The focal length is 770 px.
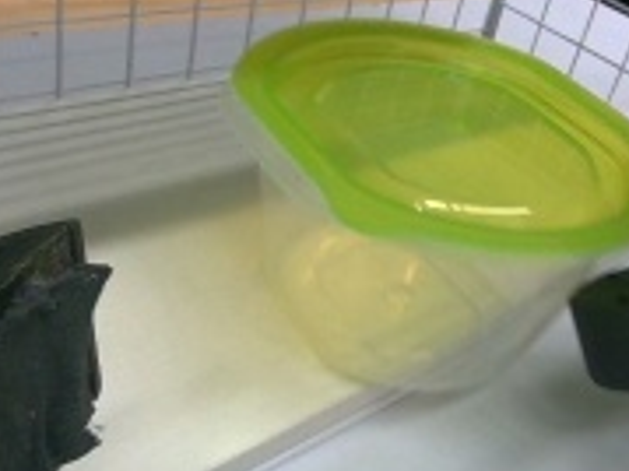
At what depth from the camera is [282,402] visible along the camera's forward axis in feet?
0.606

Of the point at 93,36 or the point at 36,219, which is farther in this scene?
the point at 93,36

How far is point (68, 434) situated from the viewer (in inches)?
3.33

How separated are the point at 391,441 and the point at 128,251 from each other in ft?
0.290

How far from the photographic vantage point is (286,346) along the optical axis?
7.85 inches

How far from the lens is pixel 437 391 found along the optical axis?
210 millimetres

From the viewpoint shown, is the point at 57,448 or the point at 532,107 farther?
the point at 532,107

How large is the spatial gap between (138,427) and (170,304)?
40 mm

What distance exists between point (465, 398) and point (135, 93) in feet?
0.531

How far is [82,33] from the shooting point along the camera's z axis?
1.049 ft

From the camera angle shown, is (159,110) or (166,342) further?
(159,110)

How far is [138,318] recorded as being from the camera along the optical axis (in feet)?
0.648

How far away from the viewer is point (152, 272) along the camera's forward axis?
21.2 centimetres

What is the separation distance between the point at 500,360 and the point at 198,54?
7.35 inches

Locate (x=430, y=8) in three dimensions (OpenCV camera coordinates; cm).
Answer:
(7.2, -13.9, 46.3)

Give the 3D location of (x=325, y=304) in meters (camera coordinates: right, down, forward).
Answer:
(0.003, 0.017, 0.191)

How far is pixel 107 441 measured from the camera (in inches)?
6.62

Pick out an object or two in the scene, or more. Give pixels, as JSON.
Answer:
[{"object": "tub", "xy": [444, 202]}]
